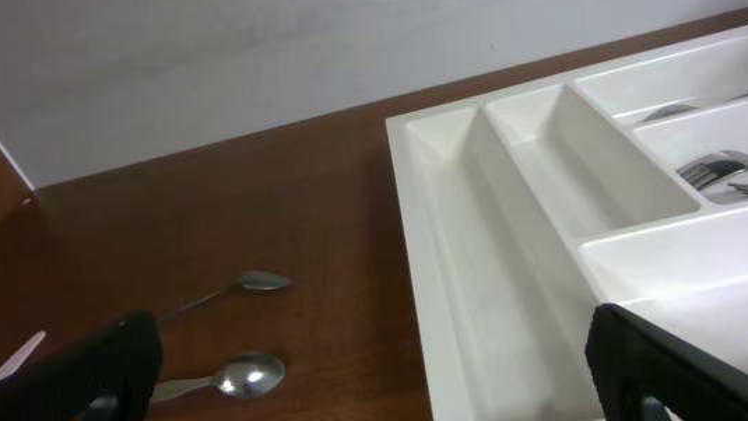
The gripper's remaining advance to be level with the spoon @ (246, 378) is 12.6 centimetres.
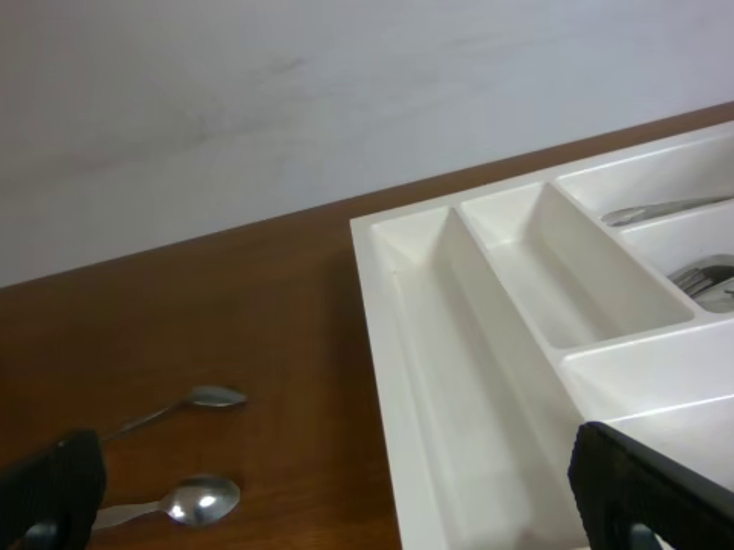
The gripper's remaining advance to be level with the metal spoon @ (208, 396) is 21.6 centimetres.
